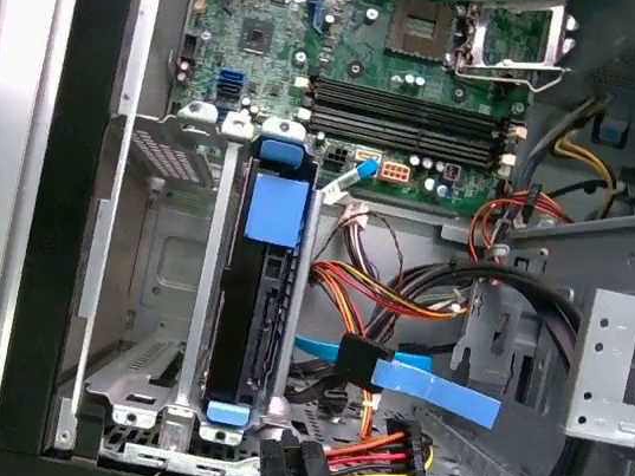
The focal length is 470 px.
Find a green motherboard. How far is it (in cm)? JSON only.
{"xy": [374, 44], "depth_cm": 32.3}
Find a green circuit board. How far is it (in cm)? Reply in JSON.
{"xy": [350, 52], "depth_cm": 32.2}
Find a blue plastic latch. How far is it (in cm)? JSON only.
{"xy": [397, 377], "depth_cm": 13.5}
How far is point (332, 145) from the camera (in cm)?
32.1
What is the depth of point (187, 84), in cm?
31.7
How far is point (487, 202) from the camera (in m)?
0.328
